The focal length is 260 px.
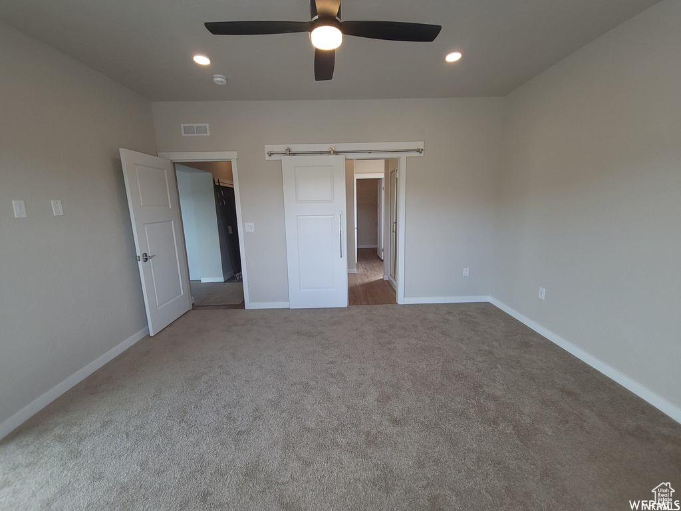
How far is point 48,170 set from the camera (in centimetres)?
196

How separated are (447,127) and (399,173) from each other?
802 mm

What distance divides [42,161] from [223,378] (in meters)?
2.11

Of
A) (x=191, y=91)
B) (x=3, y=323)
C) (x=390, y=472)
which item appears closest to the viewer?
(x=390, y=472)

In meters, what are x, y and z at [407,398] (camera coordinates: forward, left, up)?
(1.85, -0.48, -1.02)

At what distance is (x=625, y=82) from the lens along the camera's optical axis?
1864 mm

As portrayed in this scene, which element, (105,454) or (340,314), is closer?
(105,454)

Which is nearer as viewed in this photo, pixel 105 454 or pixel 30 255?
pixel 105 454

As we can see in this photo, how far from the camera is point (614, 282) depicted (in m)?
2.01

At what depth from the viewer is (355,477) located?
1.31 meters

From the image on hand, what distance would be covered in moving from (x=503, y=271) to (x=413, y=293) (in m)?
1.15

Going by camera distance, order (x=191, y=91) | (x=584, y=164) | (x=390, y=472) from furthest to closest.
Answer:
(x=191, y=91) → (x=584, y=164) → (x=390, y=472)

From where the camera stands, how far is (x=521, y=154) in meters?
2.95

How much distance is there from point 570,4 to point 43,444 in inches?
168

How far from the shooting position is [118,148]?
8.52ft

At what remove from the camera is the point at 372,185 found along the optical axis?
8.65 meters

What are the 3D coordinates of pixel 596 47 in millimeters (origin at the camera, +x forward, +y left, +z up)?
(2041, -2015, 1633)

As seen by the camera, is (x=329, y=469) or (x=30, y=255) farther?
(x=30, y=255)

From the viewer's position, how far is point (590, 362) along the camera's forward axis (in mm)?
2182

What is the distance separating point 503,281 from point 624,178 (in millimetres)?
1649

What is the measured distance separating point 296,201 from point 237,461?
2598mm

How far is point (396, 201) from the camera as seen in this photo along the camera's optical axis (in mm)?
3830

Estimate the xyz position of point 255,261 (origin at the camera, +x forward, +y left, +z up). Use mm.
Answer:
(3461, 1139, -75)
